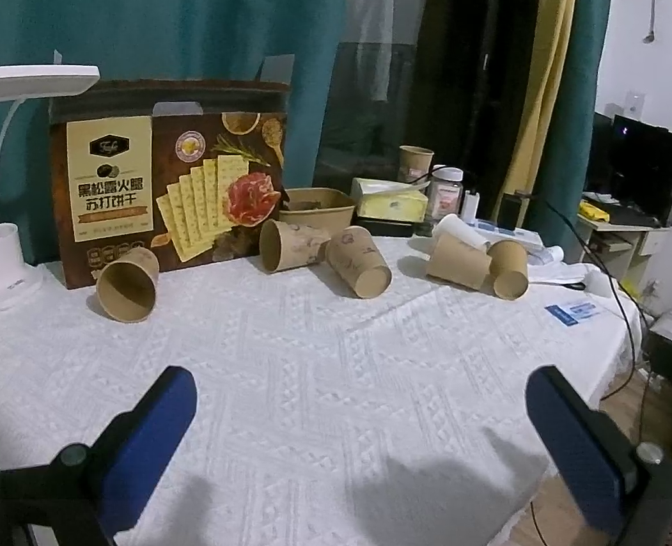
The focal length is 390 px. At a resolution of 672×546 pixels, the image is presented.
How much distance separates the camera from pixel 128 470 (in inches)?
2.84

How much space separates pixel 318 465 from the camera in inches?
11.18

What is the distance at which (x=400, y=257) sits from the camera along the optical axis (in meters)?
0.647

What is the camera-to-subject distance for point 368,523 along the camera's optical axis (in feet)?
0.788

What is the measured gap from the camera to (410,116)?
4.486ft

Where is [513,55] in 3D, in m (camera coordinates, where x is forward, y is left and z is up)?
(1.053, -0.576, 0.714)

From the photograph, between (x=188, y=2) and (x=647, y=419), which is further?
(x=647, y=419)

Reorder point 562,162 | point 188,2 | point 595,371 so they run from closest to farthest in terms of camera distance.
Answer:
point 595,371
point 188,2
point 562,162

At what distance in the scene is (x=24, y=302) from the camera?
0.387 metres

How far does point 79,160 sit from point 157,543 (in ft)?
1.335

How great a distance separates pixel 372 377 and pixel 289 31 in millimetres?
531

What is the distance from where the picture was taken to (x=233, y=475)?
0.865 feet

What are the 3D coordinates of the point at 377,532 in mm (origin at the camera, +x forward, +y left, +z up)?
(234, -27, -184)

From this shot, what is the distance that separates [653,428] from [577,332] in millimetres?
1349

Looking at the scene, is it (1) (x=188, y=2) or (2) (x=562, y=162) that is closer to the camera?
(1) (x=188, y=2)

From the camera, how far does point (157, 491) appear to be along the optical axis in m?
0.235

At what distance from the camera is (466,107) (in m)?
1.205

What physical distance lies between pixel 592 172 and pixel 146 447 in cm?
192.9

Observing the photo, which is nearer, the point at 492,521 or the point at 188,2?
the point at 492,521

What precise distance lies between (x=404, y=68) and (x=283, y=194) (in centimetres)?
98.5

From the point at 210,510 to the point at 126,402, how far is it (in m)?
0.133

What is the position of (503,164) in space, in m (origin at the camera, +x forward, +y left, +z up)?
(1.146, -0.535, 0.345)

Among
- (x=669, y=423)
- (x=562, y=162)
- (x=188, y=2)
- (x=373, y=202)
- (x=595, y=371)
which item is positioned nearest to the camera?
(x=595, y=371)
